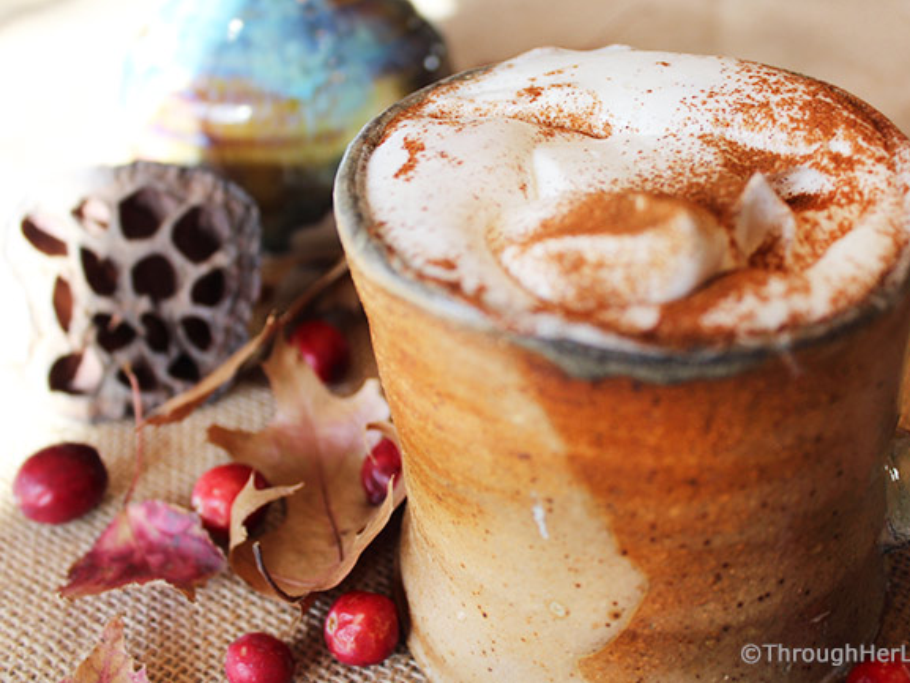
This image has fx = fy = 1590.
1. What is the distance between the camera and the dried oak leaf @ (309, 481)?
285 mm.
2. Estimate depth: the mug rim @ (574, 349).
199 mm.
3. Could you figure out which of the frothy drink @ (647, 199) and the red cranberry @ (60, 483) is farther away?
The red cranberry.
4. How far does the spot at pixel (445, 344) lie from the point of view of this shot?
208 mm.
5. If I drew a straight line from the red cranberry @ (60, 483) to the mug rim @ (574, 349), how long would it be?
127 mm.
